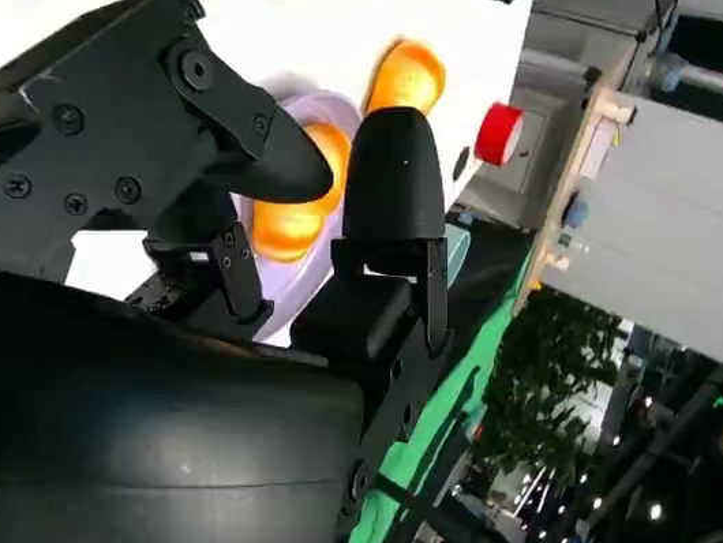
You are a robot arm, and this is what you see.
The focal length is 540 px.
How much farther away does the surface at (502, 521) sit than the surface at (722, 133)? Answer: 2.52 meters
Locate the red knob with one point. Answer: (495, 135)
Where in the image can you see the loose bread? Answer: (407, 75)
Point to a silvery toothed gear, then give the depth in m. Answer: Silvery toothed gear not found
